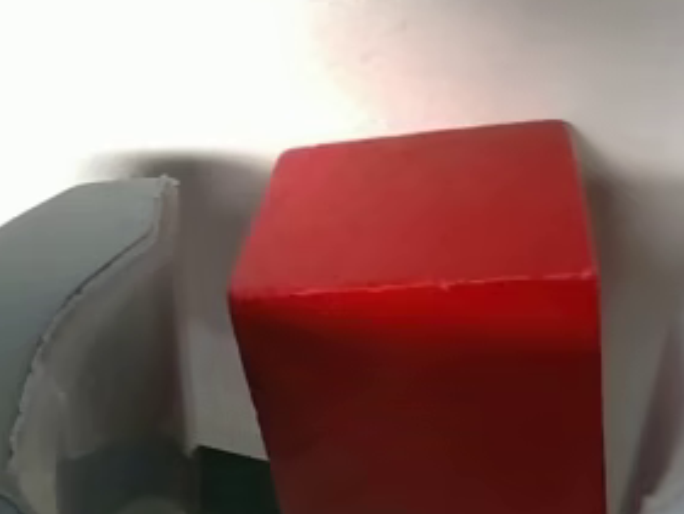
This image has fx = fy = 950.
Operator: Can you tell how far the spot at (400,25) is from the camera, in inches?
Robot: Estimated at 5.1 in.
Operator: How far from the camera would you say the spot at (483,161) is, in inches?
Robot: I'd say 5.0 in.
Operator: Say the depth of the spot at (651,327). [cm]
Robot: Maybe 15.0 cm.
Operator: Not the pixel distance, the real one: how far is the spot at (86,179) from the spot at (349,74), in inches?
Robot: ~1.8 in
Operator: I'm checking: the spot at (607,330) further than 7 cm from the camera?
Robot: yes
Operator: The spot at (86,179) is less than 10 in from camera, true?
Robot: yes
